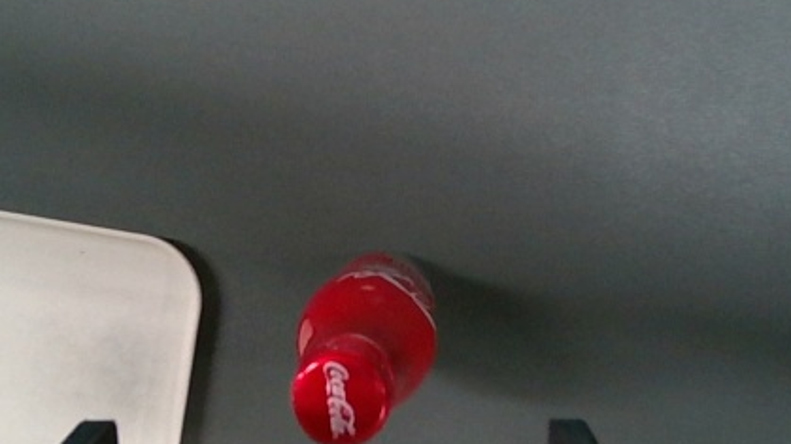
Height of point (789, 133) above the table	0 millimeters
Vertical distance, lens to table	374 millimeters
